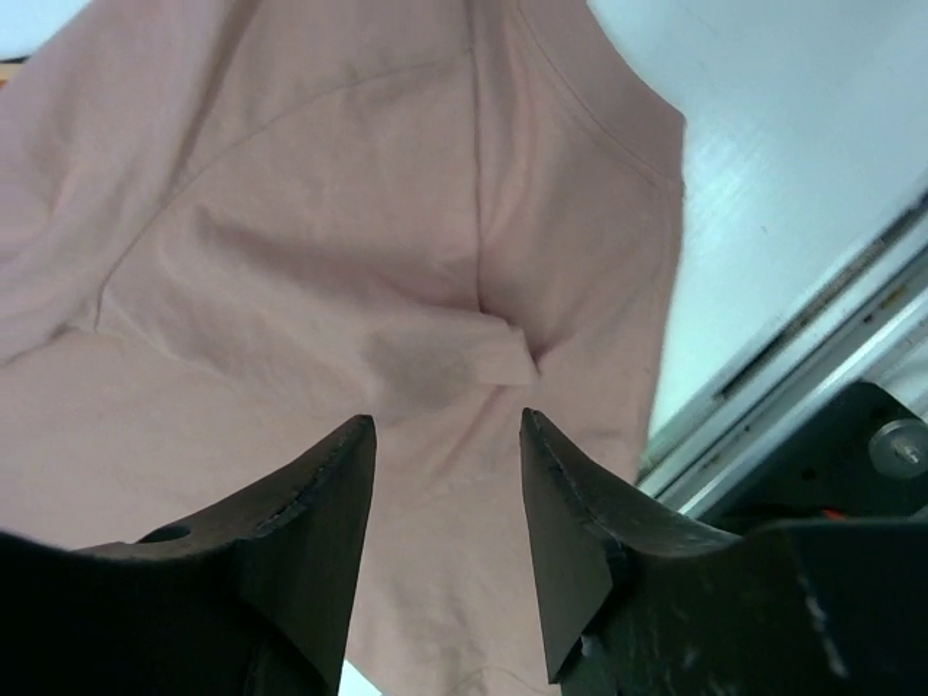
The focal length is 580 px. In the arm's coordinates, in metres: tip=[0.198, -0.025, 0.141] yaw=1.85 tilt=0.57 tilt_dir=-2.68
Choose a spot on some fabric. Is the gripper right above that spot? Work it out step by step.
Fabric: pixel (292, 216)
Where the gripper would land: (485, 314)
Gap right in the picture ≈ -0.085 m
Gap up in the picture ≈ 0.045 m
Picture right, in the arm's axes = (cos(yaw), sin(yaw)) = (cos(1.85), sin(1.85)) = (-0.276, 0.961)
Picture up, in the arm's axes = (-sin(yaw), cos(yaw)) = (-0.961, -0.276)
Move = gap right × picture right + gap up × picture up = -0.085 × (-0.276, 0.961) + 0.045 × (-0.961, -0.276) = (-0.020, -0.094) m
Goal = tip + move = (0.198, -0.025) + (-0.020, -0.094) = (0.178, -0.119) m
Length of the move = √((-0.020)² + (-0.094)²) = 0.096 m
Lined up (within 0.02 m)? 0.096 ≥ 0.02, so no
